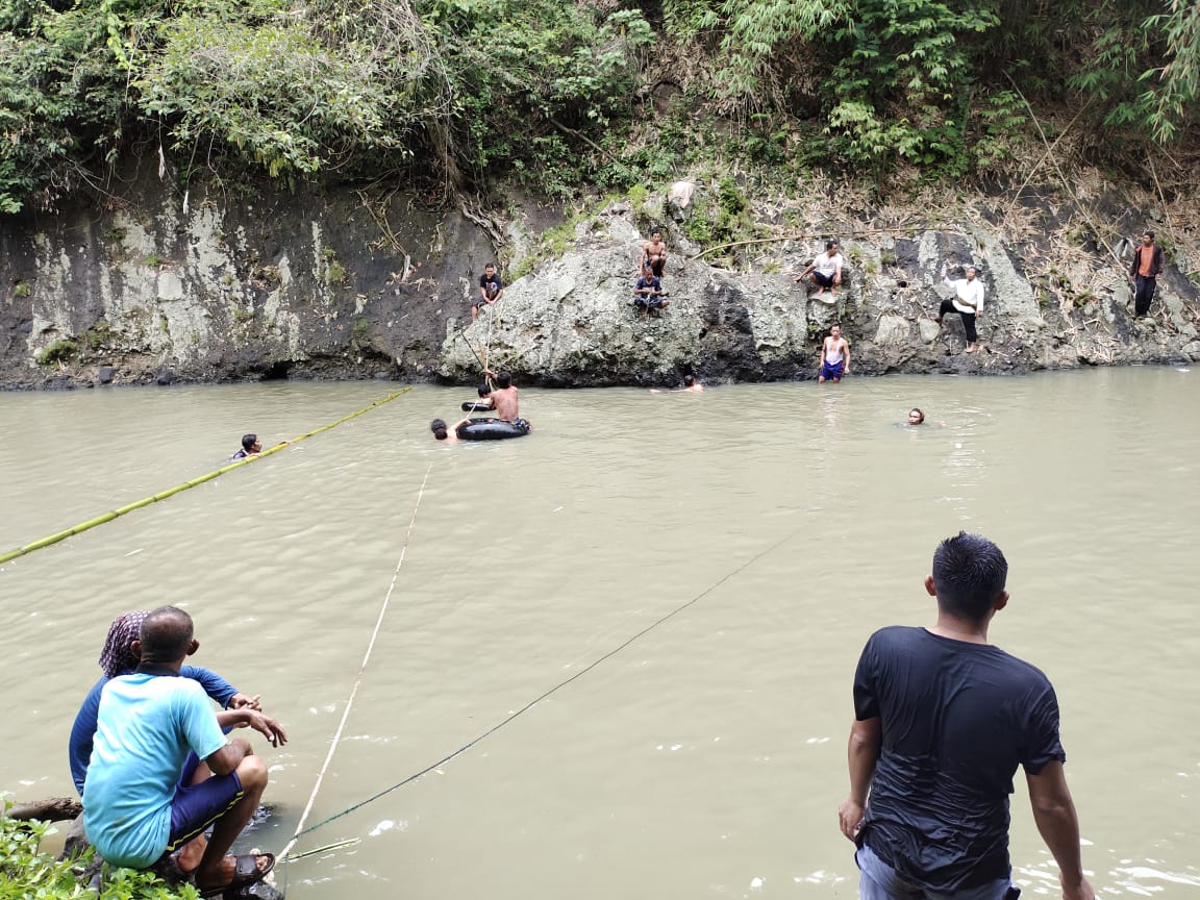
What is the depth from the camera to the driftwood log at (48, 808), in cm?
336.7
